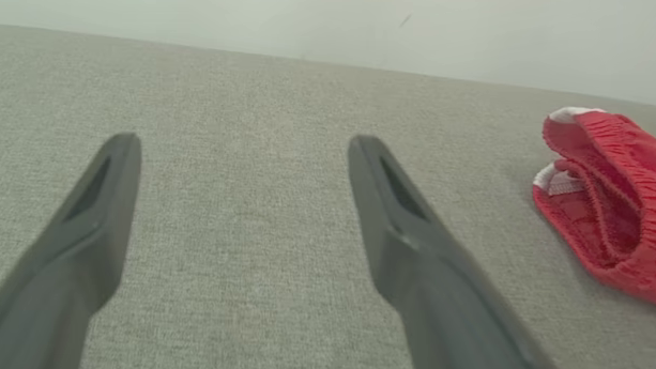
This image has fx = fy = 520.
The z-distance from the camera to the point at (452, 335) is 7.4 cm.
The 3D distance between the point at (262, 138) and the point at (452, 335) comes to 27.4 cm.
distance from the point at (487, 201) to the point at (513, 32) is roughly 45.3 cm
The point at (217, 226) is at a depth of 26.5 cm.
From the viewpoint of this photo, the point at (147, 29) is 62.1 cm away.
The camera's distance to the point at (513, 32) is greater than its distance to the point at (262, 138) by 37.4 cm.
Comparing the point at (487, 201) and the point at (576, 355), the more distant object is the point at (487, 201).
